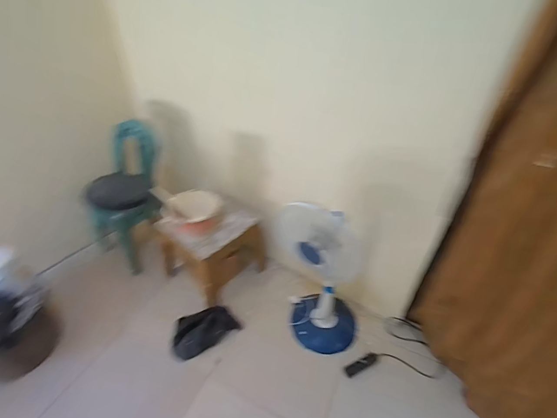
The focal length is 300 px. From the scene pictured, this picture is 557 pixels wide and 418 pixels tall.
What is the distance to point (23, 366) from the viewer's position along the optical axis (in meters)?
1.562

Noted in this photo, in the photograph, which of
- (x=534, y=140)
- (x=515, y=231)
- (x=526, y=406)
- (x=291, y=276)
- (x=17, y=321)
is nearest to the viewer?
(x=534, y=140)

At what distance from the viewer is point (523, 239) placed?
100.5cm

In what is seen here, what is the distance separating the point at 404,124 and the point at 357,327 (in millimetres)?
1163

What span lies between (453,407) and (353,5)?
1824 millimetres

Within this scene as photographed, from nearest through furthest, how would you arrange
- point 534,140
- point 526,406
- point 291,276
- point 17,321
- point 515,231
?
point 534,140
point 515,231
point 526,406
point 17,321
point 291,276

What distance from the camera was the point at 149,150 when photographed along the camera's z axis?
6.735ft

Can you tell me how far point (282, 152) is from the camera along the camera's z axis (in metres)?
1.736

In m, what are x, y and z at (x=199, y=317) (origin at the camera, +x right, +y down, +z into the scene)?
(-0.457, 0.628, 1.727)

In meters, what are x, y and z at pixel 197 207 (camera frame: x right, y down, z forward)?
(-0.482, -0.009, 1.780)

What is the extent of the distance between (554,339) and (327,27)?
146.1cm

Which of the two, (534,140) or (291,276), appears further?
(291,276)

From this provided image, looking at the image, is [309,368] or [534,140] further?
[309,368]

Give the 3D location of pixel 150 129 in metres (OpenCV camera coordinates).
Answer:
(-0.842, -0.525, 1.971)

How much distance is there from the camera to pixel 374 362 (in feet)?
5.318

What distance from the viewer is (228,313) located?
5.737ft

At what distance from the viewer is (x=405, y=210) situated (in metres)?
1.345

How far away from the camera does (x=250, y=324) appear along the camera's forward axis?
1812 millimetres

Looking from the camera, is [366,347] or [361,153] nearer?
[361,153]

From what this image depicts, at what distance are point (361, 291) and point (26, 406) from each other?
173.2cm

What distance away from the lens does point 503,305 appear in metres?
1.126

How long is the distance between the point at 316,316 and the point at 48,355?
154.0 cm

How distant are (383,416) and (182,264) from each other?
1.548m
